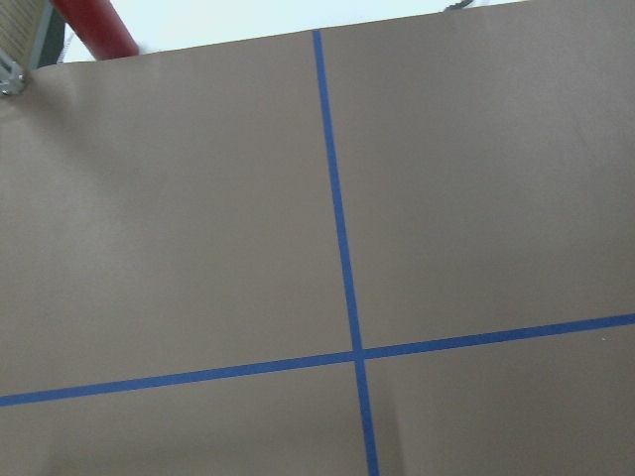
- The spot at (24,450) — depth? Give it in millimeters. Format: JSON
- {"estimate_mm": 447}
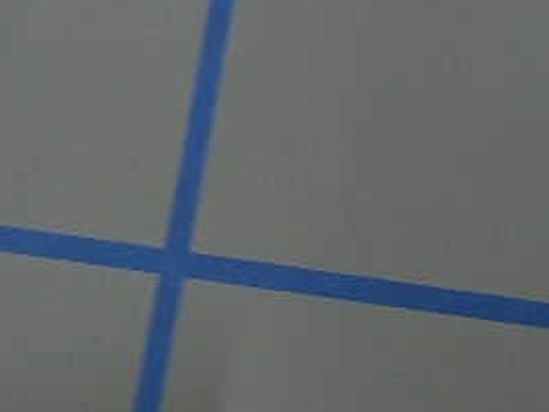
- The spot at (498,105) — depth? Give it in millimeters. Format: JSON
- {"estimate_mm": 374}
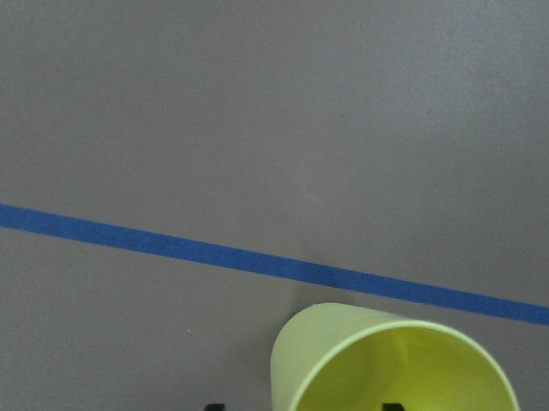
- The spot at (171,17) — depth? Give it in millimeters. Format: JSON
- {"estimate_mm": 188}
